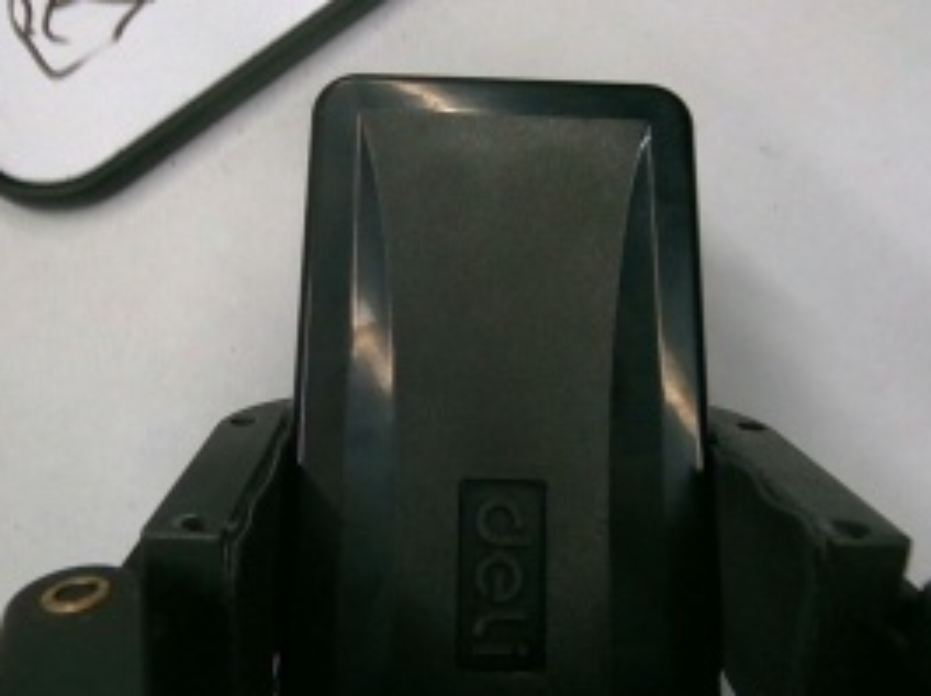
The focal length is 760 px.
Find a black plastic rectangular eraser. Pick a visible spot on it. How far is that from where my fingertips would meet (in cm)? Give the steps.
Where the fingertips would meet: pixel (468, 442), depth ≈ 11.2 cm
Black plastic rectangular eraser: pixel (498, 655), depth ≈ 7.4 cm
Forward = object depth - fingertip depth = 7.4 - 11.2 = -3.8 cm
Right of the fingertips ≈ 0.0 cm
Down from the fingertips ≈ 1.8 cm
Distance = sqrt(forward^2 + right^2 + down^2) = sqrt((-3.8)^2 + 0.0^2 + 1.8^2) = 4.2 cm
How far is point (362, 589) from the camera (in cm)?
7.5
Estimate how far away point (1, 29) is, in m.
0.15
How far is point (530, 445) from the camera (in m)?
0.08
